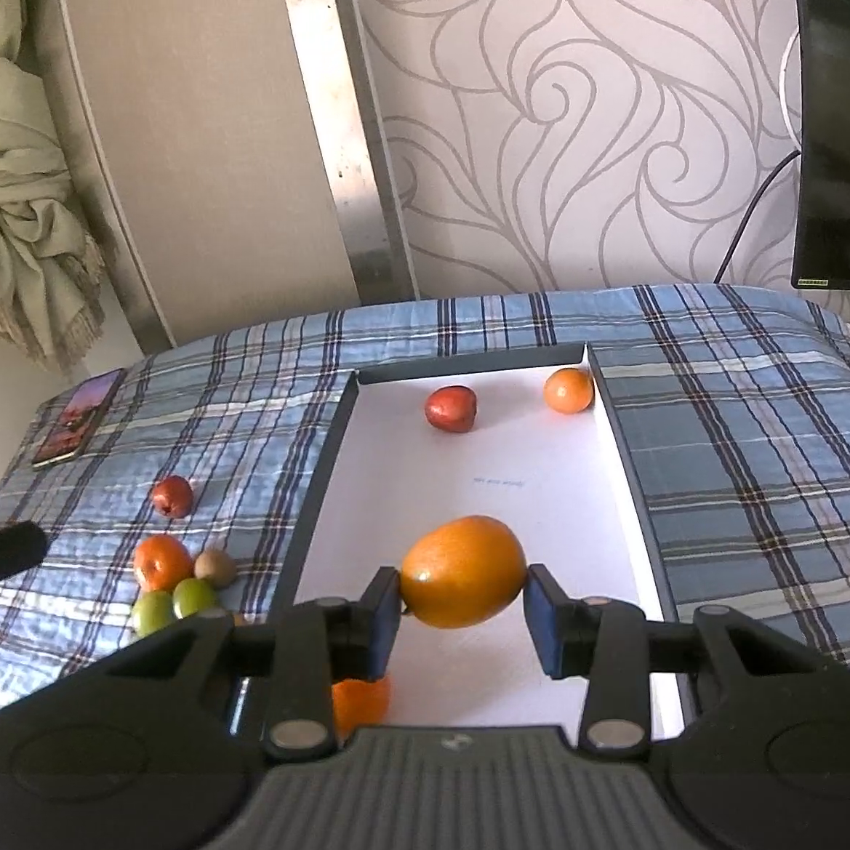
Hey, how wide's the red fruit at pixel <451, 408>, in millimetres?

35 millimetres

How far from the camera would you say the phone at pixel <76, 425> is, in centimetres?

48.8 centimetres

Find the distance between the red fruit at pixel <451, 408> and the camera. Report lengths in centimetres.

35.6 centimetres

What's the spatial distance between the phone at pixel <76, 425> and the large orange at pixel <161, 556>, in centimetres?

32.7 centimetres

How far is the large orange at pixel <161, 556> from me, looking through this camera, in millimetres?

288 millimetres

